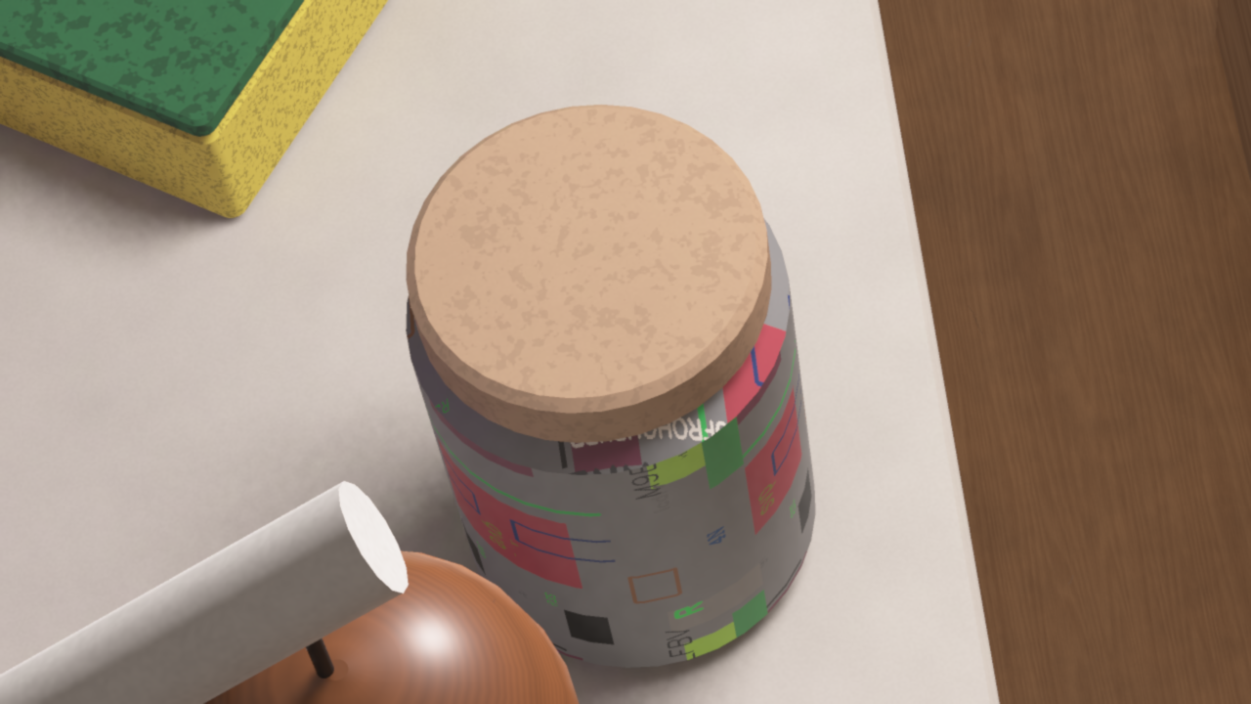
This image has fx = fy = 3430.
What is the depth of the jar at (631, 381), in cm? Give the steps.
Physical size: about 7.1 cm
Opposite edges: (431, 422), (796, 349)
Size in the image = sqrt((796 - 431)^2 + (422 - 349)^2) = 372 px
Depth = focal length * physical size / size in the image = 3430 * 7.1 / 372 = 65.5 cm
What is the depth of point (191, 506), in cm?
74.2
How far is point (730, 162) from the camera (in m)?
0.64
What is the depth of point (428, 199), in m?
0.65
